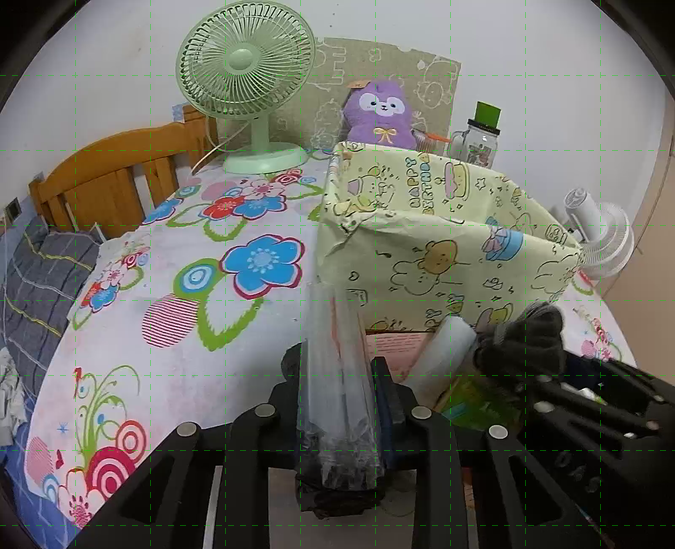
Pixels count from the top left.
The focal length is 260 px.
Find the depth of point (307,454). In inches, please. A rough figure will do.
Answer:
It's roughly 3 in from the lens.
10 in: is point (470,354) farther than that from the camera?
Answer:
No
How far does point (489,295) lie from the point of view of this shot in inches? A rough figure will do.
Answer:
6 in or so.
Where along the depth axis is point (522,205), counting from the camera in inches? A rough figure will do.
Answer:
It's roughly 8 in from the lens.
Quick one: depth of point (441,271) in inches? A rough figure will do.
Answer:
Approximately 5 in.
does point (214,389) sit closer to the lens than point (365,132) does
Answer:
Yes
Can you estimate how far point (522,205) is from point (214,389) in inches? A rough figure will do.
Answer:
12 in
